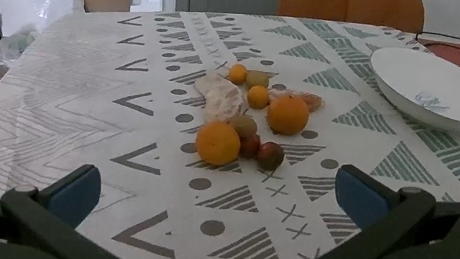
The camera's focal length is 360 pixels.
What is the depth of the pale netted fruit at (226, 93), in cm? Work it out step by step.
Actual span ≈ 4.2 cm
Opposite edges: (204, 100), (241, 89)
Span in pixels = √((241 − 204)² + (100 − 89)²) = 39 px
Distance = focal length × actual span / span in pixels = 360 × 4.2 / 39 = 38.8 cm
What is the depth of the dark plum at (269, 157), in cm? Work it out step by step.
Actual span ≈ 2.6 cm
Opposite edges: (263, 170), (276, 143)
Span in pixels = √((276 − 263)² + (170 − 143)²) = 30 px
Distance = focal length × actual span / span in pixels = 360 × 2.6 / 30 = 31.2 cm
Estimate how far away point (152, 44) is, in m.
0.512
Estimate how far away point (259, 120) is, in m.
0.380
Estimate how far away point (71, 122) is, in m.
0.336
